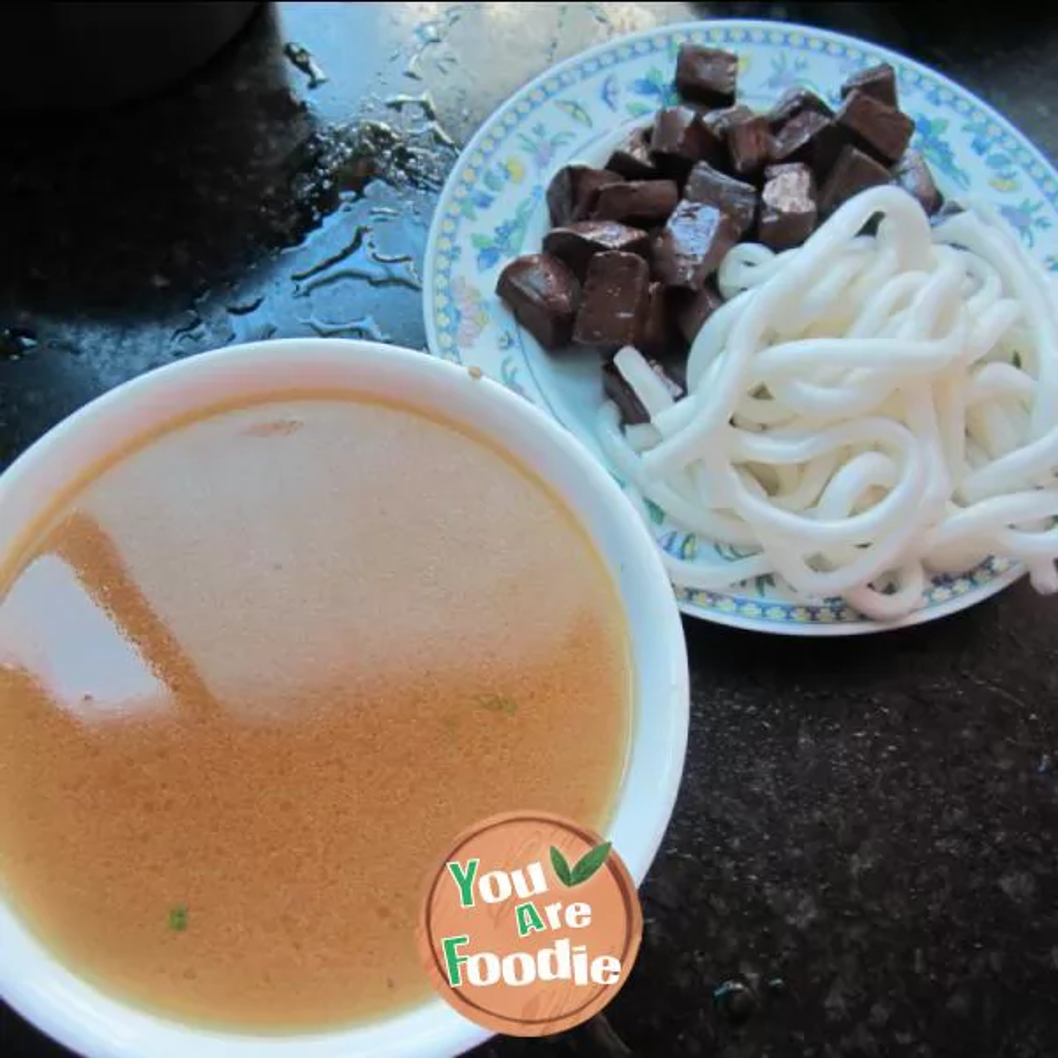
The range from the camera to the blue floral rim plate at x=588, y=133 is 586 mm.
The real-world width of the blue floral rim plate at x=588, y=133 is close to 195 mm.
